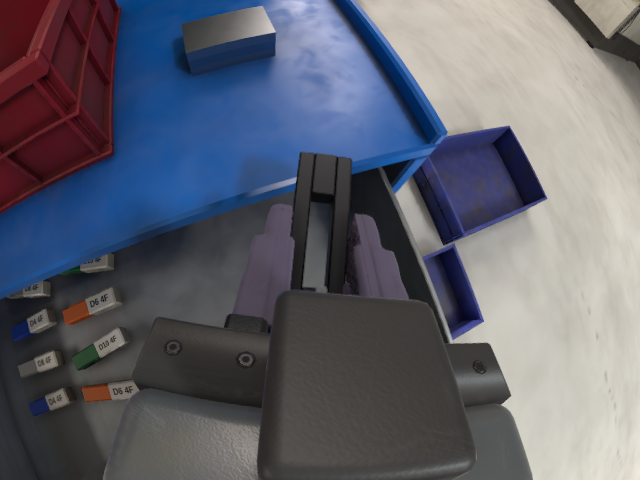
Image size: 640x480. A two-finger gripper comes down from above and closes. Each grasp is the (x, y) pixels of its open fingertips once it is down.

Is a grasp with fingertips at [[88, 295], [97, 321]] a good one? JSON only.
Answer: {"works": true}

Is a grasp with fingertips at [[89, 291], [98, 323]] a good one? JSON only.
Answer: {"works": true}

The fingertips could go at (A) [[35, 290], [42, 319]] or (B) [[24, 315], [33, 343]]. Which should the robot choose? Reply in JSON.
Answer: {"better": "B", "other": "finger_hits_object"}

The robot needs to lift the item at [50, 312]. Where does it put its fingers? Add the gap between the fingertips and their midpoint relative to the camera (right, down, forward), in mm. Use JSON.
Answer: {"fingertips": [[32, 311], [39, 341]], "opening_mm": 44, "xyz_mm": [-399, 121, 286]}

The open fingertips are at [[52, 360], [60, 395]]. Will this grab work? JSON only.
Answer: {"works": false, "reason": "finger_hits_object"}

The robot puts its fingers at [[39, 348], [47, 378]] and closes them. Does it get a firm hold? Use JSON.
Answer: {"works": true}

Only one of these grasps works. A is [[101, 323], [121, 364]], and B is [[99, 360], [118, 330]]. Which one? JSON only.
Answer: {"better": "A", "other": "too_narrow"}

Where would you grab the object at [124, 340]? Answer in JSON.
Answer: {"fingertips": [[96, 332], [110, 365]]}

